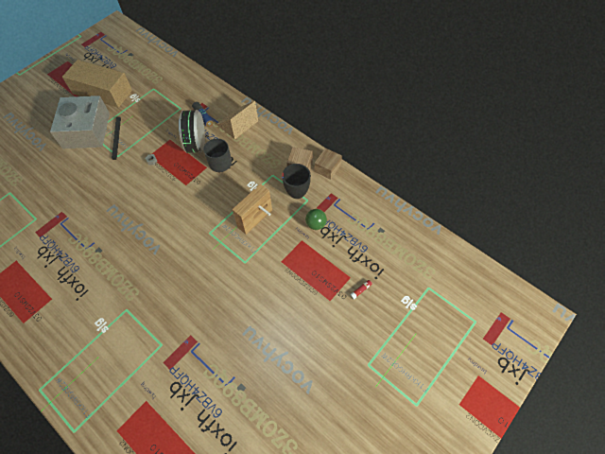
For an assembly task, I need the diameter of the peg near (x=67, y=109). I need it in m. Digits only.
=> 0.038
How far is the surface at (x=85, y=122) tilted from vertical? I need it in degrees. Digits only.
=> 90
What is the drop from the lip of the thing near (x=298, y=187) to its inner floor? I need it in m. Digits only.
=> 0.051
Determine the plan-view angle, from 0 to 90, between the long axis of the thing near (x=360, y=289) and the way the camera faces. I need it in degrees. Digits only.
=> 53
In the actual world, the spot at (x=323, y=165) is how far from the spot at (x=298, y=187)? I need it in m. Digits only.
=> 0.085
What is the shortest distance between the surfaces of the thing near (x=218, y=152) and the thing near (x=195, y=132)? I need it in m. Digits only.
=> 0.011
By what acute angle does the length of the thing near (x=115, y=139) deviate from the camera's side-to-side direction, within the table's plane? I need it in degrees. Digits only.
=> 83
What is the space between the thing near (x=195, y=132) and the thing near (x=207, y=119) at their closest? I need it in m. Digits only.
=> 0.013
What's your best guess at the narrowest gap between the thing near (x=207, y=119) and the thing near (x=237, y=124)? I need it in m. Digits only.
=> 0.007
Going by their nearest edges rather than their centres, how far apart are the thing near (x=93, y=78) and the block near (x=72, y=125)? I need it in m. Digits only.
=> 0.021
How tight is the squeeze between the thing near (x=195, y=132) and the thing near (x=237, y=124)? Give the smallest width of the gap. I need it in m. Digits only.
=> 0.033
